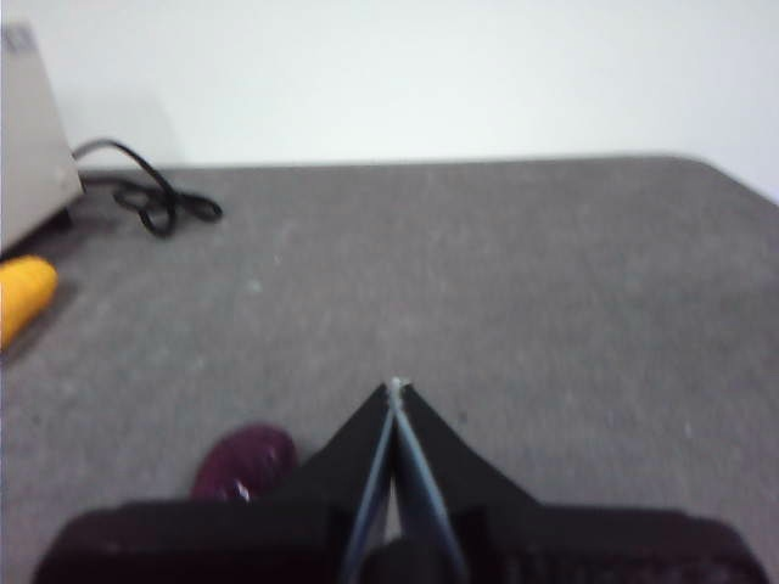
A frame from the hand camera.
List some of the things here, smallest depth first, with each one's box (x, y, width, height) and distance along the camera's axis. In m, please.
- yellow corn cob: [0, 255, 57, 94], 0.406 m
- white appliance: [0, 23, 82, 229], 0.508 m
- black power cord: [72, 139, 151, 99], 0.543 m

